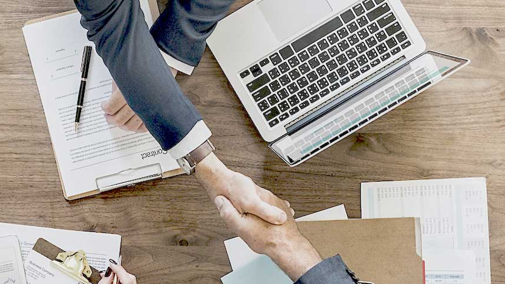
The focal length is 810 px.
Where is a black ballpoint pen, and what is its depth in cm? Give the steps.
Location: (83, 83)
Endpoints: (76, 131), (88, 45)
Span in pixels = √((88 - 76)² + (131 - 45)²) = 87 px
True span ≈ 14.5 cm
Depth = focal length · true span / span in pixels = 810 · 14.5 / 87 = 135.0 cm
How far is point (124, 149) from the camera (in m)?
1.38
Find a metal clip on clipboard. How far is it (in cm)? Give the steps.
Location: (129, 177)
Endpoints: (96, 185), (161, 169)
Span in pixels = √((161 - 96)² + (185 - 169)²) = 67 px
True span ≈ 11.3 cm
Depth = focal length · true span / span in pixels = 810 · 11.3 / 67 = 136.6 cm
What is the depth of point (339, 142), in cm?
138.9
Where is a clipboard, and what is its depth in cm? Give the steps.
Location: (123, 174)
Endpoints: (77, 10), (122, 186)
Span in pixels = √((122 - 77)² + (186 - 10)²) = 182 px
True span ≈ 30.7 cm
Depth = focal length · true span / span in pixels = 810 · 30.7 / 182 = 136.6 cm
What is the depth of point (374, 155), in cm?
138.6
